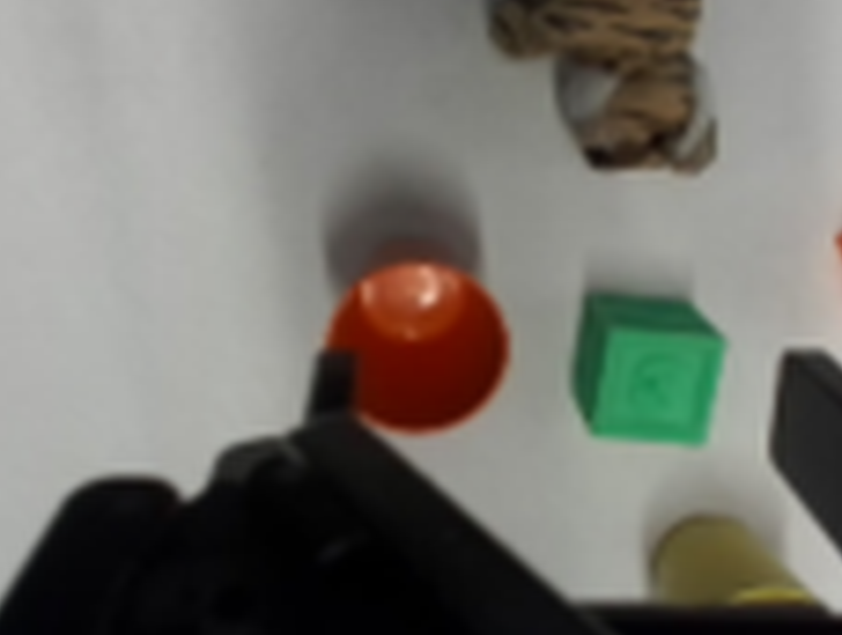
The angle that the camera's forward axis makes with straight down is 19°.
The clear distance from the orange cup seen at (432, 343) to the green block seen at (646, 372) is 4.6 cm.
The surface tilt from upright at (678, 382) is 89°.
